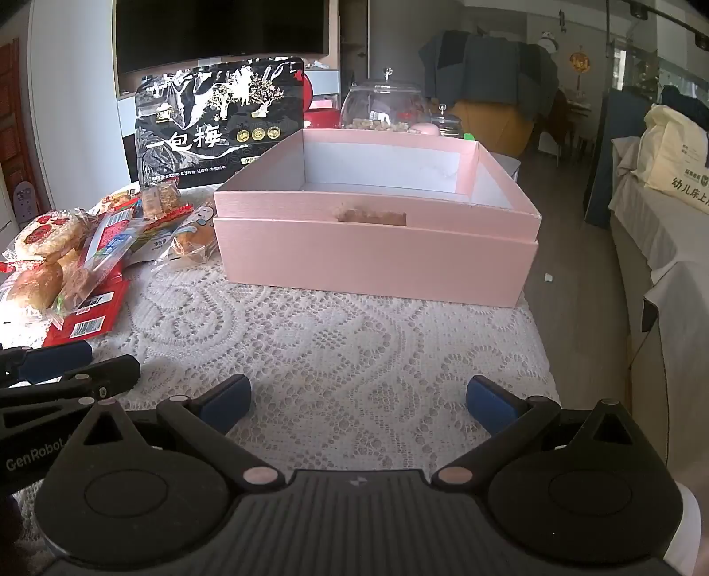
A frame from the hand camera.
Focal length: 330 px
Input: For my depth test, please say which of the spot at (289, 513) and the spot at (464, 436) is the farther object.
Output: The spot at (464, 436)
Input: Relative to the camera, is the spot at (381, 409) nearer than the spot at (150, 108)? Answer yes or no.
Output: Yes
Input: I'm checking: the spot at (263, 346) further than 100 millimetres from the camera? Answer yes or no.
Output: Yes
Input: Is the spot at (316, 373) less than 80 millimetres away from where the picture was taken? Answer yes or no.
Output: No
Input: Estimate how far from the lens the spot at (458, 89) is. Give it in millimetres. Say it as you would aloud.
Output: One thousand four hundred five millimetres
